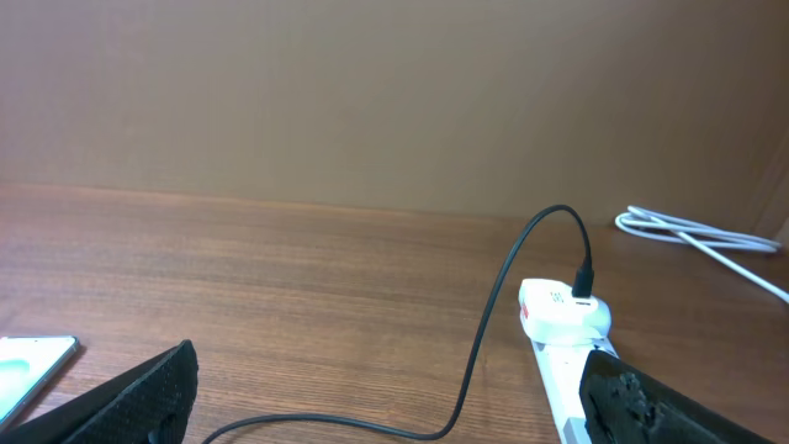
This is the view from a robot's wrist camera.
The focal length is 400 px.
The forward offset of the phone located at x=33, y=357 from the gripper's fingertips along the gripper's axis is 17.2cm.
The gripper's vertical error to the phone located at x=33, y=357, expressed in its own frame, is 16.2cm down.
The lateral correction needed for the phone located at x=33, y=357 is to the left.
